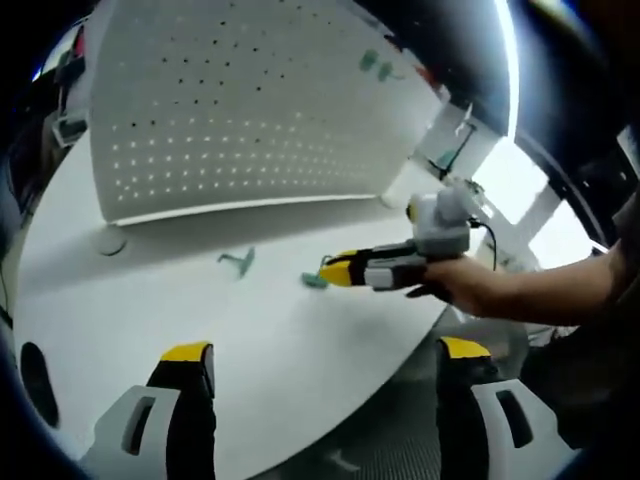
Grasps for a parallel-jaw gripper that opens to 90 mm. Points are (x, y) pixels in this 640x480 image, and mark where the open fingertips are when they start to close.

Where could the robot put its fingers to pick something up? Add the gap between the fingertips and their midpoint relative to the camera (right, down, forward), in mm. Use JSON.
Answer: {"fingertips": [[231, 248], [268, 263]], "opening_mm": 59, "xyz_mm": [-104, 17, 289]}

